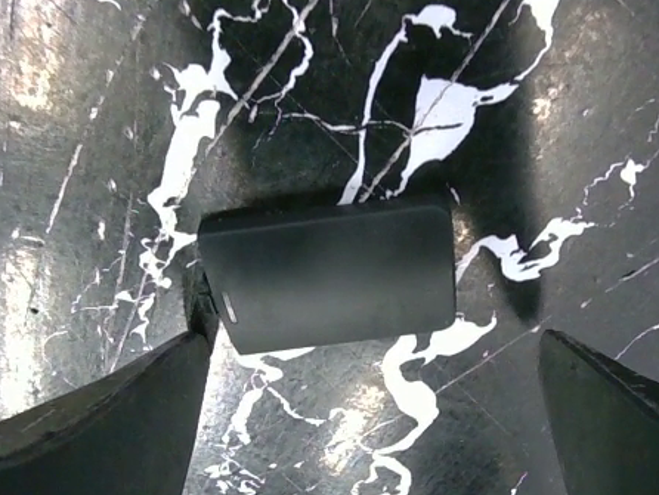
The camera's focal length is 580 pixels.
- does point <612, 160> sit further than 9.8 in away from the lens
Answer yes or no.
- no
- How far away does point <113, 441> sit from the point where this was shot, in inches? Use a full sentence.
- The camera is separated from point <113, 441> by 3.8 in.
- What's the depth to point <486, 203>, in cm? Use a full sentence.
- From the lens, point <486, 203> is about 12.9 cm away.
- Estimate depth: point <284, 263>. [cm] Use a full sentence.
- The range from the camera to point <284, 263> is 13.1 cm.
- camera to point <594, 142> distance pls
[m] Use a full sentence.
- The camera sees point <594, 142> at a depth of 0.120 m.
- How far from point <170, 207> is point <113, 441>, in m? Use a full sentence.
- The straight-line distance between point <113, 441> and point <170, 207> is 0.052 m.
